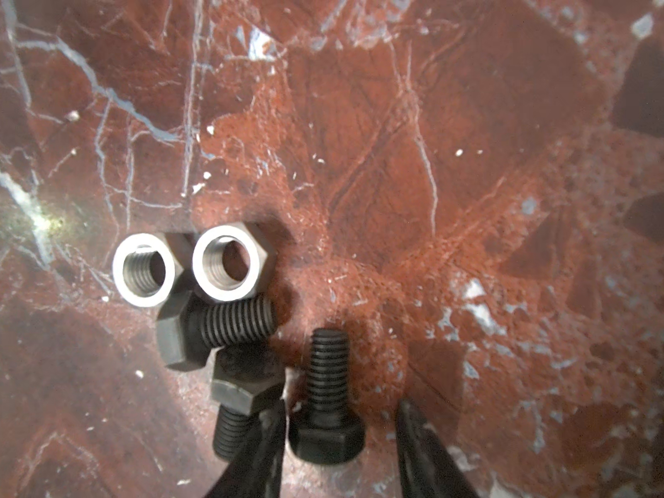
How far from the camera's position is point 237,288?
9.2cm

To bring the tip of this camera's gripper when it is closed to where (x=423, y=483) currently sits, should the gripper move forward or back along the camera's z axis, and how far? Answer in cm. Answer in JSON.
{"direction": "back", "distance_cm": 2.8}

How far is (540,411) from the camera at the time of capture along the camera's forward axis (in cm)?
9.0

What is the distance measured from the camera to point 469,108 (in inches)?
3.58

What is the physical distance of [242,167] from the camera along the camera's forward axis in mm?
103

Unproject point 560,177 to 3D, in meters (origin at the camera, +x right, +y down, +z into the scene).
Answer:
(0.072, -0.021, 0.088)

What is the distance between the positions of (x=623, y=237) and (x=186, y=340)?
0.14 m

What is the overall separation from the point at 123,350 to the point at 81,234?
4.6cm

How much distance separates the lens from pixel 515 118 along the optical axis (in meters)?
0.09

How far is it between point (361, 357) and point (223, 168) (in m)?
0.08

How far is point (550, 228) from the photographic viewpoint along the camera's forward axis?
0.09m

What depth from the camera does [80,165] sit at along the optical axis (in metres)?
0.11

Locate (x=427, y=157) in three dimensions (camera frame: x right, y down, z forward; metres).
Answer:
(0.032, -0.028, 0.093)

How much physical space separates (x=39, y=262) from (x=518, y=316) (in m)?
0.18

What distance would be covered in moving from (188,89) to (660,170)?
158 millimetres

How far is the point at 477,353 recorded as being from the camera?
9.2 cm

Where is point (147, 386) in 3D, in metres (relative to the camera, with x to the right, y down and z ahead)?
(-0.072, 0.050, 0.110)

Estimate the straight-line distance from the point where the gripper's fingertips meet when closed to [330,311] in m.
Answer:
0.03

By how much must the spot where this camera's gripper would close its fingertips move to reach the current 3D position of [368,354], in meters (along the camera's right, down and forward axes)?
(0.012, -0.017, 0.004)

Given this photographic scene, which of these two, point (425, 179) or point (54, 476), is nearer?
point (425, 179)

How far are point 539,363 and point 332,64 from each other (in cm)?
11.6

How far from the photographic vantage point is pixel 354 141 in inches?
3.81

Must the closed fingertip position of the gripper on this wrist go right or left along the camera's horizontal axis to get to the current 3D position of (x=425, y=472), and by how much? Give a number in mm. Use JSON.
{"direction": "right", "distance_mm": 21}

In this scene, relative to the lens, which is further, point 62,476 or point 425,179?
point 62,476

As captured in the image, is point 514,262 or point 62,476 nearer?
point 514,262
